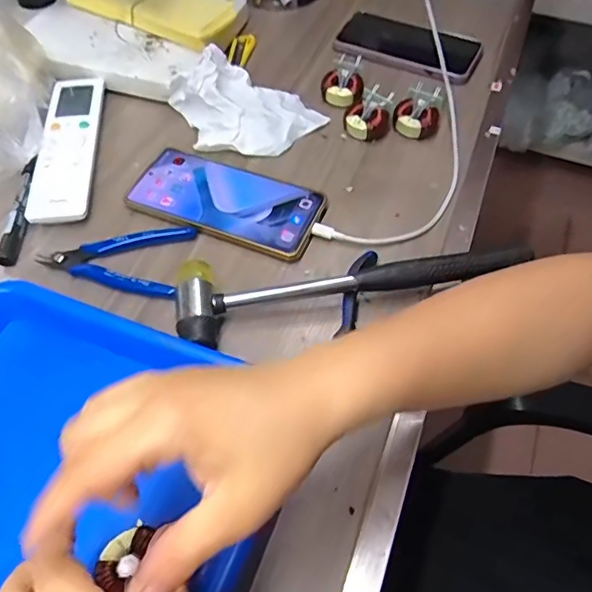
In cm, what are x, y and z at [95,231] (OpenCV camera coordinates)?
(-16.8, -5.4, 44.1)

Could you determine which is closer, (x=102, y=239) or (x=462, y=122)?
(x=102, y=239)

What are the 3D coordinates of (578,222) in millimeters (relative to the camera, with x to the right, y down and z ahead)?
(751, -196, 1399)

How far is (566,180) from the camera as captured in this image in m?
1.408

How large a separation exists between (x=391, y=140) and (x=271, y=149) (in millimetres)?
118

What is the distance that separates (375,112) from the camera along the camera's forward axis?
1.636 ft

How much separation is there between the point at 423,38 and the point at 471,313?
0.455 metres

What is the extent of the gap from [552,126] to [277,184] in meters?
1.177

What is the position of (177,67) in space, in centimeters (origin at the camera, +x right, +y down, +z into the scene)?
(-11.9, -23.0, 53.1)

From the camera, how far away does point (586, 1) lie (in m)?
1.147

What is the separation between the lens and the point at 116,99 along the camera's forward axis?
1.786ft

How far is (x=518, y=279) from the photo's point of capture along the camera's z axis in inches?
11.45

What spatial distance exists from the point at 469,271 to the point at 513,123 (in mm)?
1139

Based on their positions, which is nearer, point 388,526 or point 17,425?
point 388,526

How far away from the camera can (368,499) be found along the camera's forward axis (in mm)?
327

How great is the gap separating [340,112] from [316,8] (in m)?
0.192

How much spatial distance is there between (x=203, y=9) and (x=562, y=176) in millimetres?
1171

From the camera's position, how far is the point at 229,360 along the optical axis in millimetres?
349

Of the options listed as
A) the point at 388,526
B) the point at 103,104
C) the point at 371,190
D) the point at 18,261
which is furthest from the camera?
the point at 103,104

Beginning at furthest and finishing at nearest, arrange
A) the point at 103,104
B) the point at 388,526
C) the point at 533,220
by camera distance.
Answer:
1. the point at 533,220
2. the point at 103,104
3. the point at 388,526

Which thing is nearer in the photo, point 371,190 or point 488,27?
point 371,190

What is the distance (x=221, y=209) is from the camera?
0.449 meters

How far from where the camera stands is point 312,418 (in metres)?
0.221
